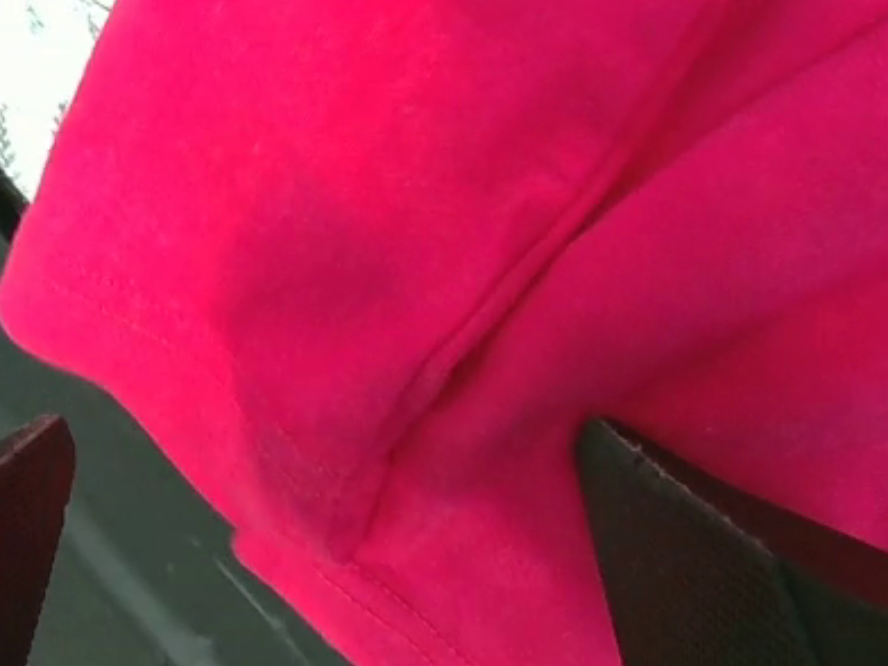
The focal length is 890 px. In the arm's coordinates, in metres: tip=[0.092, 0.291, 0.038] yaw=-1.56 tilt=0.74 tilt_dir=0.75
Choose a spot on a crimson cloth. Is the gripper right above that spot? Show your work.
Crimson cloth: pixel (524, 103)
Spot straight below the gripper: (387, 390)
Offset right in the image ≈ 0.021 m
Offset up in the image ≈ 0.053 m
Image right, in the arm's axes = (cos(yaw), sin(yaw)) = (cos(-1.56), sin(-1.56)) = (0.011, -1.000)
Image up, in the arm's axes = (-sin(yaw), cos(yaw)) = (1.000, 0.011)
Move = offset right * image right + offset up * image up = 0.021 * (0.011, -1.000) + 0.053 * (1.000, 0.011) = (0.053, -0.020) m
Target = tip + move = (0.092, 0.291) + (0.053, -0.020) = (0.145, 0.271) m
Length of the move = sqrt(0.053^2 + (-0.020)^2) = 0.057 m
Lined up (within 0.02 m)? 0.057 >= 0.02, so no
